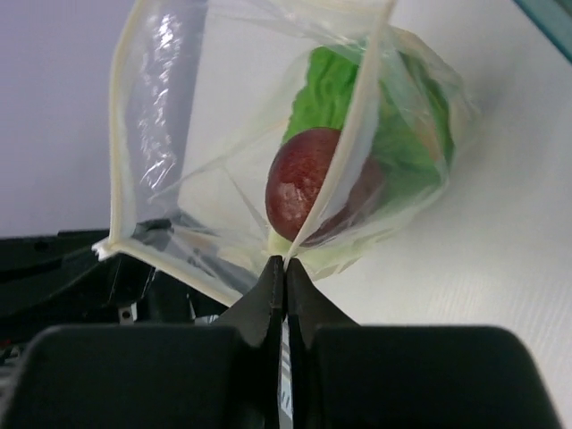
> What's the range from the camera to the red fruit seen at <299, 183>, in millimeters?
162 millimeters
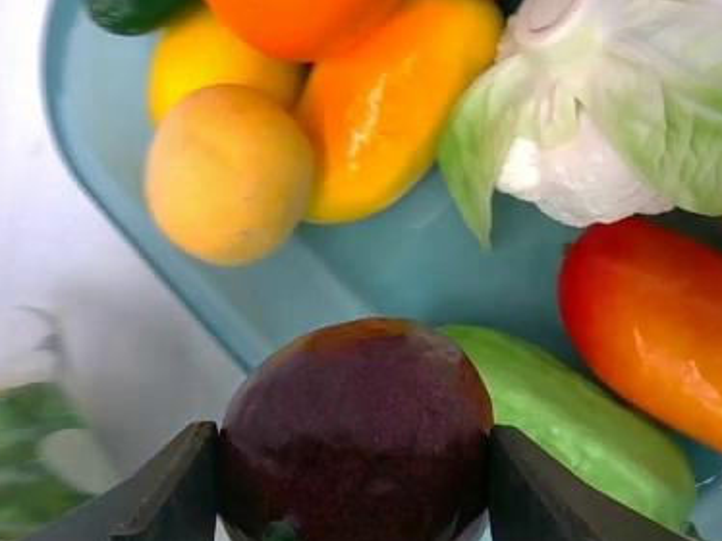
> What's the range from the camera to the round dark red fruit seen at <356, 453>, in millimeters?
126 millimeters
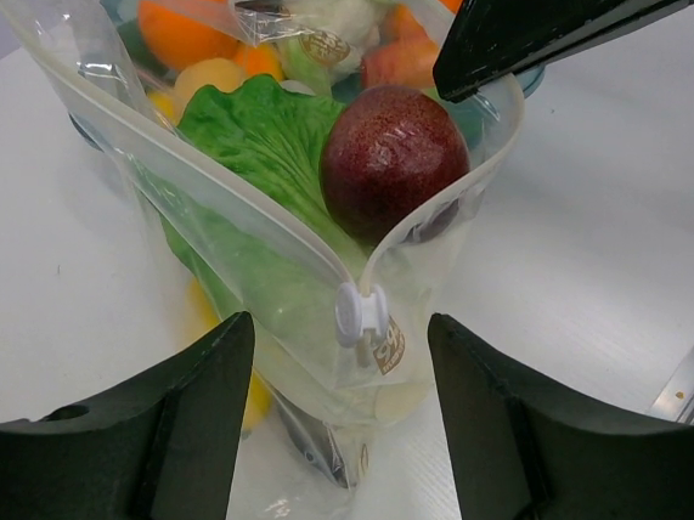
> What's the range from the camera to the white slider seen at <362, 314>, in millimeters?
118 millimeters
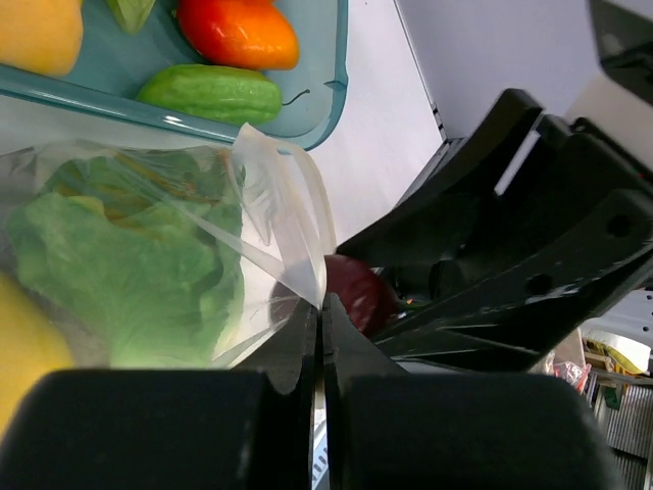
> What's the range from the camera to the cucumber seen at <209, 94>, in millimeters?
314 millimeters
